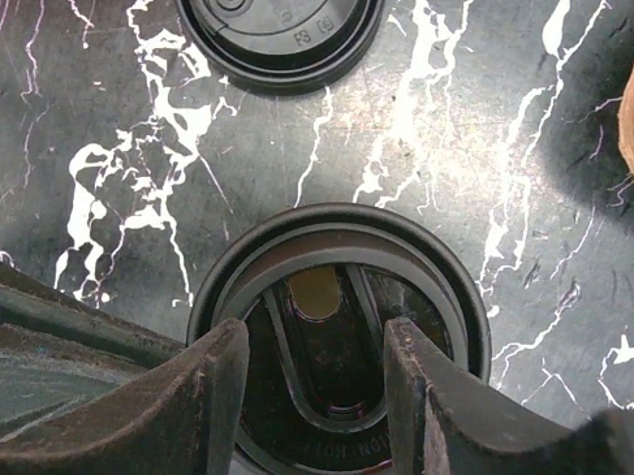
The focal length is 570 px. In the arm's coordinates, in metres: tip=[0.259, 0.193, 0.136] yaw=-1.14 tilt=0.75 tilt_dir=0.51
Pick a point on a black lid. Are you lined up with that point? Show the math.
Black lid: at (279, 3)
Where the gripper would land if lowered straight down: (313, 322)
Gap right in the picture ≈ -0.020 m
Gap up in the picture ≈ 0.109 m
Picture right, in the arm's axes = (cos(yaw), sin(yaw)) = (cos(-1.14), sin(-1.14)) = (0.418, -0.909)
Picture up, in the arm's axes = (-sin(yaw), cos(yaw)) = (0.909, 0.418)
Move = gap right × picture right + gap up × picture up = -0.020 × (0.418, -0.909) + 0.109 × (0.909, 0.418) = (0.091, 0.064) m
Target = tip + move = (0.259, 0.193) + (0.091, 0.064) = (0.350, 0.257) m
Length of the move = √(0.091² + 0.064²) = 0.111 m
Lined up (within 0.02 m)? 0.111 ≥ 0.02, so no
